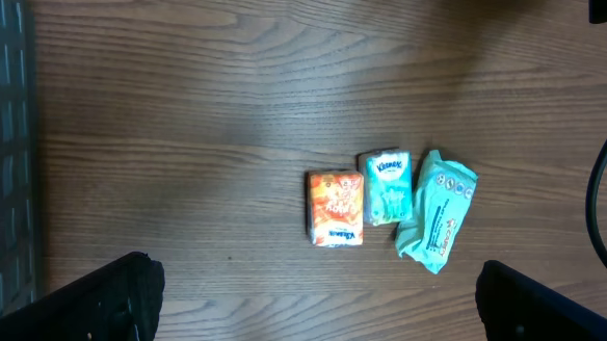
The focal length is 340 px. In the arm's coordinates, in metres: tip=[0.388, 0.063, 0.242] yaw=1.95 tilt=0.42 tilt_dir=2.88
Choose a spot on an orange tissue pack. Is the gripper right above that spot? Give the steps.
Orange tissue pack: at (335, 188)
Spot straight below the gripper: (252, 157)
Offset right in the image ~ 0.077 m
Offset up in the image ~ -0.028 m
Image right, in the arm's axes = (cos(yaw), sin(yaw)) = (cos(1.95), sin(1.95)) = (-0.370, 0.929)
Image up, in the arm's axes = (-sin(yaw), cos(yaw)) = (-0.929, -0.370)
Move = offset right * image right + offset up * image up = 0.077 * (-0.370, 0.929) + (-0.028) * (-0.929, -0.370) = (-0.002, 0.082) m
Target = tip + move = (0.388, 0.063) + (-0.002, 0.082) = (0.386, 0.145) m
Length of the move = sqrt((-0.002)**2 + 0.082**2) = 0.082 m
Lined up (within 0.02 m)? 0.082 >= 0.02, so no
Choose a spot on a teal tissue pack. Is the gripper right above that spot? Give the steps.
Teal tissue pack: at (384, 165)
Spot straight below the gripper: (252, 157)
Offset right in the image ~ 0.129 m
Offset up in the image ~ -0.007 m
Image right, in the arm's axes = (cos(yaw), sin(yaw)) = (cos(1.95), sin(1.95)) = (-0.370, 0.929)
Image up, in the arm's axes = (-sin(yaw), cos(yaw)) = (-0.929, -0.370)
Move = offset right * image right + offset up * image up = 0.129 * (-0.370, 0.929) + (-0.007) * (-0.929, -0.370) = (-0.041, 0.122) m
Target = tip + move = (0.388, 0.063) + (-0.041, 0.122) = (0.347, 0.185) m
Length of the move = sqrt((-0.041)**2 + 0.122**2) = 0.129 m
Lined up (within 0.02 m)? 0.129 >= 0.02, so no
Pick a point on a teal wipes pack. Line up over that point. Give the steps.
Teal wipes pack: at (448, 181)
Spot straight below the gripper: (252, 157)
Offset right in the image ~ 0.210 m
Offset up in the image ~ -0.028 m
Image right, in the arm's axes = (cos(yaw), sin(yaw)) = (cos(1.95), sin(1.95)) = (-0.370, 0.929)
Image up, in the arm's axes = (-sin(yaw), cos(yaw)) = (-0.929, -0.370)
Move = offset right * image right + offset up * image up = 0.210 * (-0.370, 0.929) + (-0.028) * (-0.929, -0.370) = (-0.052, 0.205) m
Target = tip + move = (0.388, 0.063) + (-0.052, 0.205) = (0.336, 0.268) m
Length of the move = sqrt((-0.052)**2 + 0.205**2) = 0.211 m
Lined up before the move (within 0.02 m)? 0.211 >= 0.02, so no
